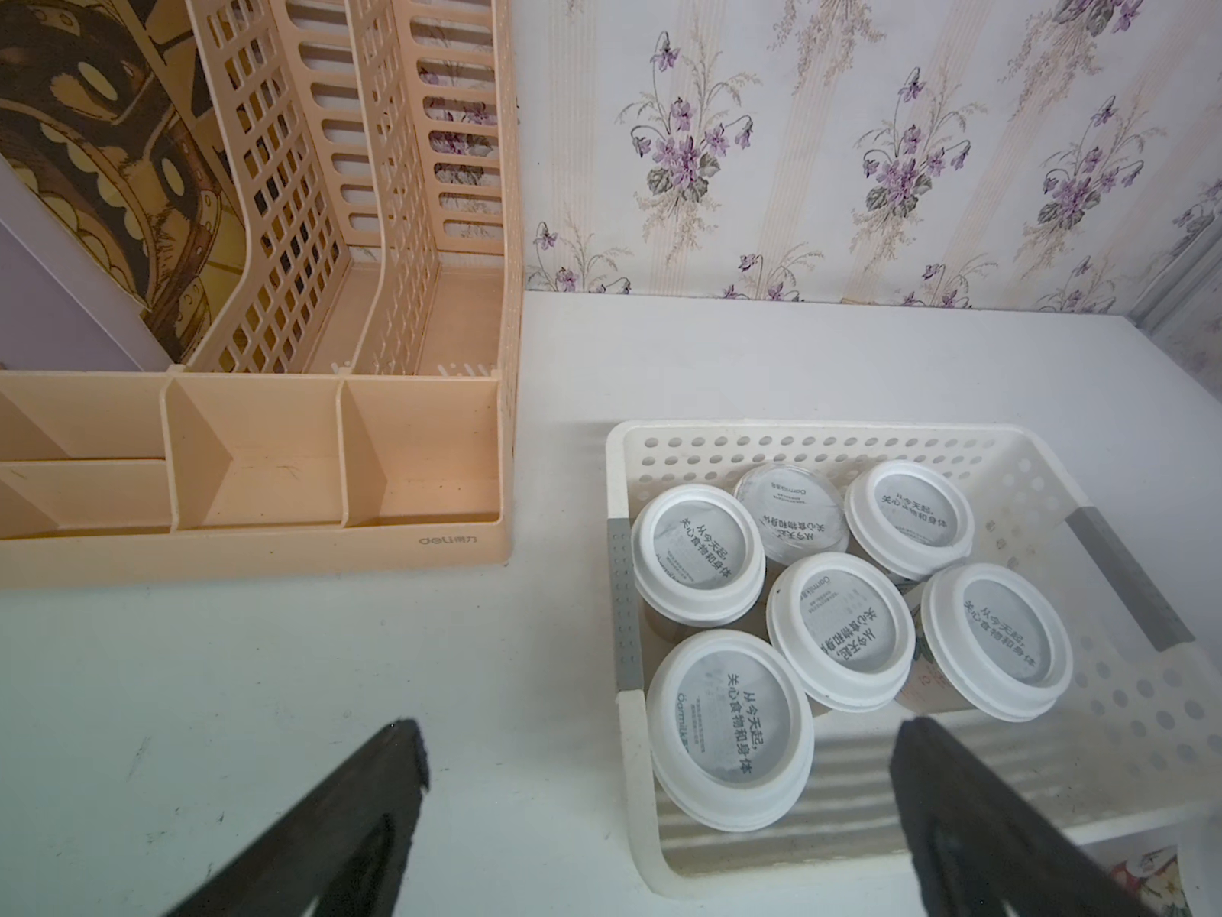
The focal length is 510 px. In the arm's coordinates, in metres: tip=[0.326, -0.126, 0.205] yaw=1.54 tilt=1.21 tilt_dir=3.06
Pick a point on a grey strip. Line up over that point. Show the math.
Grey strip: pixel (1152, 613)
Where the gripper would land: (598, 869)
Error right in the picture ≈ 0.282 m
Error up in the picture ≈ 0.099 m
Picture right, in the arm's axes = (cos(yaw), sin(yaw)) = (cos(1.54), sin(1.54)) = (0.031, 1.000)
Picture up, in the arm's axes = (-sin(yaw), cos(yaw)) = (-1.000, 0.031)
Move = error right * picture right + error up * picture up = 0.282 * (0.031, 1.000) + 0.099 * (-1.000, 0.031) = (-0.090, 0.285) m
New position = tip + move = (0.326, -0.126) + (-0.090, 0.285) = (0.236, 0.159) m
Length of the move = sqrt((-0.090)^2 + 0.285^2) = 0.299 m
Lined up before the move (within 0.02 m)? 0.299 >= 0.02, so no
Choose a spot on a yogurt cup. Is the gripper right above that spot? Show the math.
Yogurt cup: pixel (729, 720)
Where the gripper would land: (598, 869)
Error right in the picture ≈ 0.048 m
Error up in the picture ≈ 0.041 m
Picture right, in the arm's axes = (cos(yaw), sin(yaw)) = (cos(1.54), sin(1.54)) = (0.031, 1.000)
Picture up, in the arm's axes = (-sin(yaw), cos(yaw)) = (-1.000, 0.031)
Move = error right * picture right + error up * picture up = 0.048 * (0.031, 1.000) + 0.041 * (-1.000, 0.031) = (-0.040, 0.049) m
New position = tip + move = (0.326, -0.126) + (-0.040, 0.049) = (0.286, -0.077) m
Length of the move = sqrt((-0.040)^2 + 0.049^2) = 0.063 m
Lined up (within 0.02 m)? 0.063 >= 0.02, so no
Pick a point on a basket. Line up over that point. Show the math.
Basket: pixel (1147, 753)
Where the gripper would land: (598, 869)
Error right in the picture ≈ 0.286 m
Error up in the picture ≈ 0.047 m
Picture right, in the arm's axes = (cos(yaw), sin(yaw)) = (cos(1.54), sin(1.54)) = (0.031, 1.000)
Picture up, in the arm's axes = (-sin(yaw), cos(yaw)) = (-1.000, 0.031)
Move = error right * picture right + error up * picture up = 0.286 * (0.031, 1.000) + 0.047 * (-1.000, 0.031) = (-0.038, 0.287) m
New position = tip + move = (0.326, -0.126) + (-0.038, 0.287) = (0.288, 0.161) m
Length of the move = sqrt((-0.038)^2 + 0.287^2) = 0.290 m
Lined up before the move (within 0.02 m)? 0.290 >= 0.02, so no
